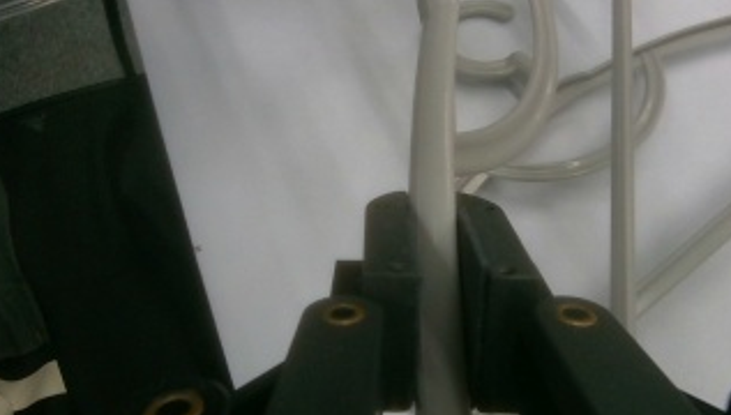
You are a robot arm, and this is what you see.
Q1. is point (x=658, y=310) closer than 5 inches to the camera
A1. No.

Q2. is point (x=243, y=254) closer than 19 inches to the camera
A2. Yes.

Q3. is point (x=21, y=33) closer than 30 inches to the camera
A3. No.

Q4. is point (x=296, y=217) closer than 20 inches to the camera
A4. Yes.

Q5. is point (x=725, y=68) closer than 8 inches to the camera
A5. No.

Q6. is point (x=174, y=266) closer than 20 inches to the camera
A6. Yes.

